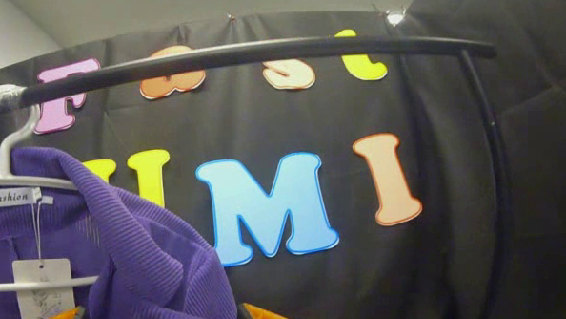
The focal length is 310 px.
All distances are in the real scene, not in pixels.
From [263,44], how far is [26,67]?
3.928 feet

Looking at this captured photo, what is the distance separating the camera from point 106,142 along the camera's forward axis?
796mm

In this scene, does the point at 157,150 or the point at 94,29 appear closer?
the point at 157,150

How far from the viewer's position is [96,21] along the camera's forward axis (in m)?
1.969

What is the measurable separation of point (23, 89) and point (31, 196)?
100 millimetres

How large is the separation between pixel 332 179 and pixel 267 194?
18.4 centimetres

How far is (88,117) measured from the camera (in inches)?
32.31

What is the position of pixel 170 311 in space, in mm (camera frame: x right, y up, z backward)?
(-70, -123, -181)

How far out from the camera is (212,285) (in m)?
0.226

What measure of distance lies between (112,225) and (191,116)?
2.390 ft

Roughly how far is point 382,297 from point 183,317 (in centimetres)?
69.9

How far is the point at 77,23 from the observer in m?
1.893

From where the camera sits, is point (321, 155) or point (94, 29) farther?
point (94, 29)

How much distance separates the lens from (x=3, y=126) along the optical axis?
2.388ft

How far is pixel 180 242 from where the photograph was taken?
239mm

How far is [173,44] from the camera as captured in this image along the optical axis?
3.181ft

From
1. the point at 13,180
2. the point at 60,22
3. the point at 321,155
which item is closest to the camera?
the point at 13,180

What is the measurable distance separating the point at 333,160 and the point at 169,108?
511mm

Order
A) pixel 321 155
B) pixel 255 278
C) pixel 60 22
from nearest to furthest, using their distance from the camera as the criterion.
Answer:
pixel 255 278
pixel 321 155
pixel 60 22

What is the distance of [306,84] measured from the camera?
0.956 meters

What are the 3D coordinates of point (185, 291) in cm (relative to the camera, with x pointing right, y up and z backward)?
(-6.5, -11.1, -19.9)

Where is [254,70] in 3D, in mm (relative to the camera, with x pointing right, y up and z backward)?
(-75, 323, -956)

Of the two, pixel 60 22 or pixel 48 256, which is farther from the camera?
pixel 60 22
